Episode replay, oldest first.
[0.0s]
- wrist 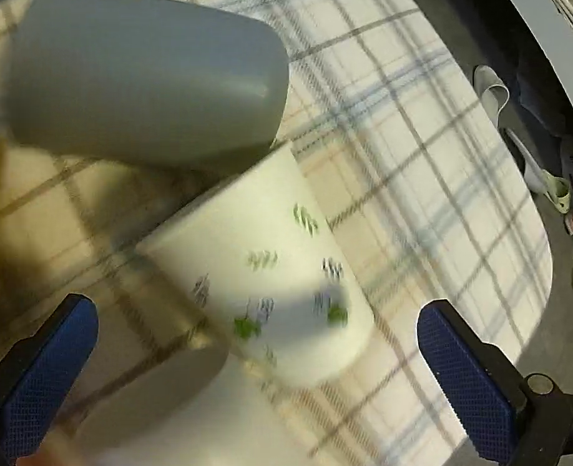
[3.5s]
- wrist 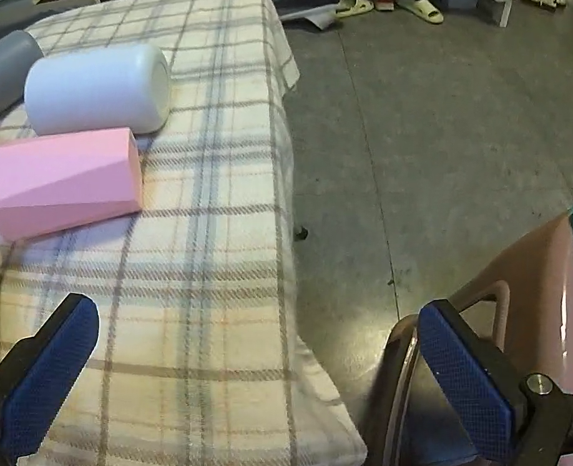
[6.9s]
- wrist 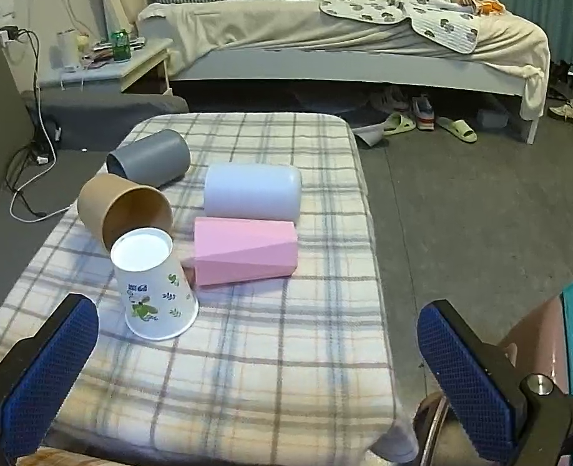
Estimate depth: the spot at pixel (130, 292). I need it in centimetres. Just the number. 29
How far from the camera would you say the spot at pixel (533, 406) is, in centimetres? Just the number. 6
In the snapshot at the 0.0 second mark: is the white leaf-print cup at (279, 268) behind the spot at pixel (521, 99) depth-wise No
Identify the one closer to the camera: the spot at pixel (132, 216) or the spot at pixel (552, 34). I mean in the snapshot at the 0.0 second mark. spot at pixel (132, 216)
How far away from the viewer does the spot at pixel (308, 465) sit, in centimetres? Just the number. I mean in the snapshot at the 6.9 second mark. 25
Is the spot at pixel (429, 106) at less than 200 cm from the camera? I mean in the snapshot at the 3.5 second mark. Yes
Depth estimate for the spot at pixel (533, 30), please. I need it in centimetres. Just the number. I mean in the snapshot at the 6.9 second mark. 132
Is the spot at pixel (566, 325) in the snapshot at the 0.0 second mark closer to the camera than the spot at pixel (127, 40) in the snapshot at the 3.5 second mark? No
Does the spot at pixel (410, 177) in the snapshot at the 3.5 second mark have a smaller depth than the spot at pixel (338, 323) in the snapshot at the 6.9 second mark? No
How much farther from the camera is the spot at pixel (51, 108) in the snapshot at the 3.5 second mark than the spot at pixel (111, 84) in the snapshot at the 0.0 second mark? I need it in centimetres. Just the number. 11
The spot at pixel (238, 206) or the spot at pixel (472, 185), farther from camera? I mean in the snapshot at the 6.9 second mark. spot at pixel (472, 185)
